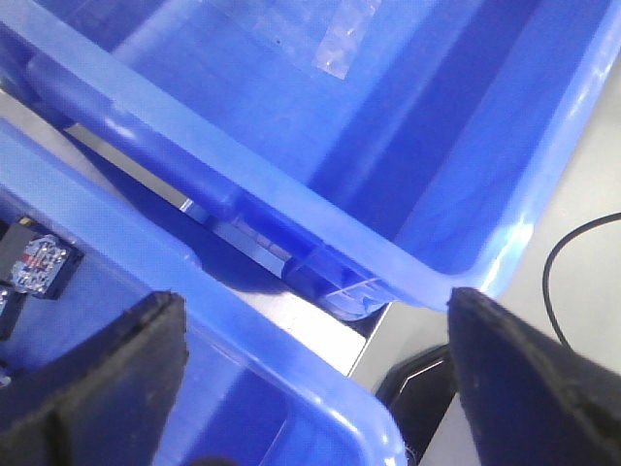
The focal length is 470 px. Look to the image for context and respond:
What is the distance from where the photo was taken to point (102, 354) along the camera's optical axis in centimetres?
7.9

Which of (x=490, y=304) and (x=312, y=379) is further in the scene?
(x=312, y=379)

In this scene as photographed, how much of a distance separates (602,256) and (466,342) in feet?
3.679

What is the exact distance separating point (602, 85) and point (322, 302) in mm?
204

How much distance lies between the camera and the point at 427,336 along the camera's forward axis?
1.049m

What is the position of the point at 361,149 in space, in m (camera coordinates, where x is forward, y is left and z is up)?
(0.385, -0.041, 0.051)

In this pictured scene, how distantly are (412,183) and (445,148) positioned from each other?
0.145 feet

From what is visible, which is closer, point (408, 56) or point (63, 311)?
point (63, 311)

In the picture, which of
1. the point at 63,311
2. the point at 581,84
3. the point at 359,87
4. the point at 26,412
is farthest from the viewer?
the point at 359,87

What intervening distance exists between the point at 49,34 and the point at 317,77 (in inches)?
9.24

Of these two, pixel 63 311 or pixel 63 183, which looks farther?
pixel 63 311

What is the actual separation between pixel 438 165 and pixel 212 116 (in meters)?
0.185

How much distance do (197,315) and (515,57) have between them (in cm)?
34.8

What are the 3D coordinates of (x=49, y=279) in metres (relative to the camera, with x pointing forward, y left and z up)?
(0.286, 0.156, -0.040)

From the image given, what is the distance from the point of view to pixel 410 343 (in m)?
1.043

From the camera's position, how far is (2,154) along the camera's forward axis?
0.178 meters

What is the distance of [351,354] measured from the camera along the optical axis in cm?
32.5

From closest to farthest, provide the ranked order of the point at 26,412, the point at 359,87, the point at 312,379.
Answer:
the point at 26,412 < the point at 312,379 < the point at 359,87

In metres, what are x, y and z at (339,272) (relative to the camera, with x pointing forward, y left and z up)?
(0.249, -0.015, -0.032)

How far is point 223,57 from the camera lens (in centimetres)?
38.4

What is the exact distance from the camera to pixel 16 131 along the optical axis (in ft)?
0.615

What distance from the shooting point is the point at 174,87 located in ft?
1.208

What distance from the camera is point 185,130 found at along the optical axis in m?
0.193
